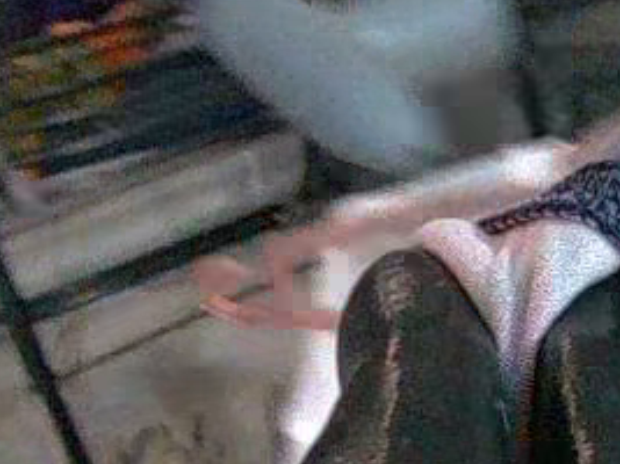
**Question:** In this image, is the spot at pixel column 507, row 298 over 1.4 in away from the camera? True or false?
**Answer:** true

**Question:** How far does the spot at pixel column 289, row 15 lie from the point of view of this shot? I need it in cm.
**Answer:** Relative to the camera, the spot at pixel column 289, row 15 sits at a depth of 17.0 cm.

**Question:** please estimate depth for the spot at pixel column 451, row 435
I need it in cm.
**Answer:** Measured from the camera, the spot at pixel column 451, row 435 is 6.4 cm away.

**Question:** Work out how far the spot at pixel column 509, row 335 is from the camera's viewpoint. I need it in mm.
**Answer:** Relative to the camera, the spot at pixel column 509, row 335 sits at a depth of 74 mm.

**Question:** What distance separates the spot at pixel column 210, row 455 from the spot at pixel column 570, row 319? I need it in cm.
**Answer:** Going straight from the spot at pixel column 210, row 455 to the spot at pixel column 570, row 319 covers 114.4 cm.

